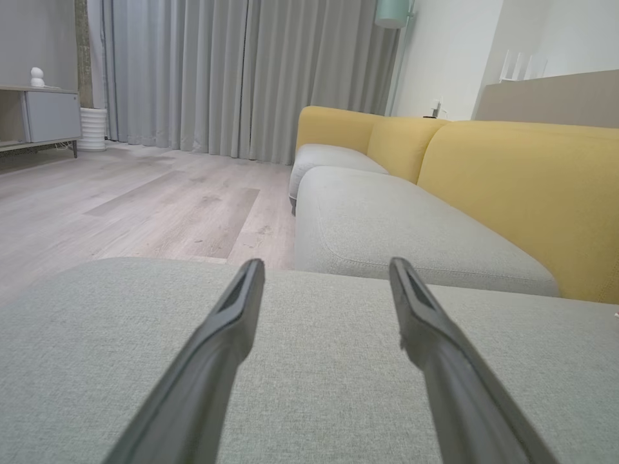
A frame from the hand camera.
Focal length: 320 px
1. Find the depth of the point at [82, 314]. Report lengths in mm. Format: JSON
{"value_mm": 307}
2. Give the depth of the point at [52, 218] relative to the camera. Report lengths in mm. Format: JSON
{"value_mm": 1403}
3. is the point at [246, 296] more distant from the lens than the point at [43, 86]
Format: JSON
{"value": false}
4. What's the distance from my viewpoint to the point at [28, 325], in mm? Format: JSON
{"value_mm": 289}
